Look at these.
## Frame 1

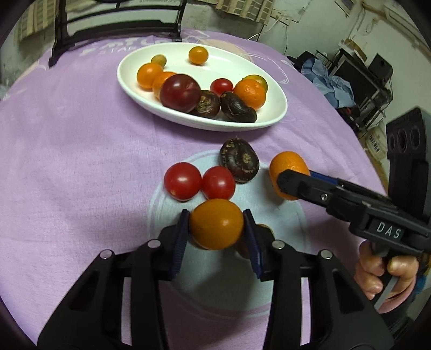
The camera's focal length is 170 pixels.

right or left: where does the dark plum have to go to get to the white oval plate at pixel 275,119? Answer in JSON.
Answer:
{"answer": "right"}
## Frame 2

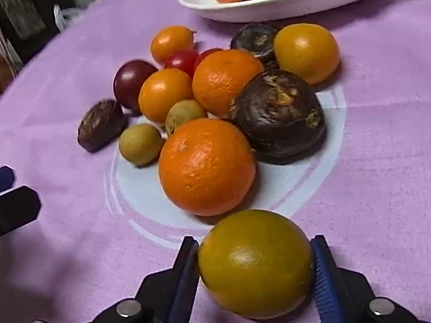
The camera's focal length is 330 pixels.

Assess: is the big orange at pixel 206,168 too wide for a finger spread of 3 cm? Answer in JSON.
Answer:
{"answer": true}
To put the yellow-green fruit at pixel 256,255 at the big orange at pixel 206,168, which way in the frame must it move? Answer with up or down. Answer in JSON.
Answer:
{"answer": "up"}
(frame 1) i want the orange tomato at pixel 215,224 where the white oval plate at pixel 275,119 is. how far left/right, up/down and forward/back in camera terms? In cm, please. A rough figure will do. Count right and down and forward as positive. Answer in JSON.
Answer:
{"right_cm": 7, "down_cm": -9, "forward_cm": 8}
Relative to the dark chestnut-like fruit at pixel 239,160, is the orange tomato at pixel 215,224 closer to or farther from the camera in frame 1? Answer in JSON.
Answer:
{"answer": "closer"}
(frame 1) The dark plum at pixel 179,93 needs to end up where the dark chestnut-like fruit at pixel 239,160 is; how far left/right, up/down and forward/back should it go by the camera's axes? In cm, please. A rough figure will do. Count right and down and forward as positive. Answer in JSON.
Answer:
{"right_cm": 5, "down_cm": 6, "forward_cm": 2}
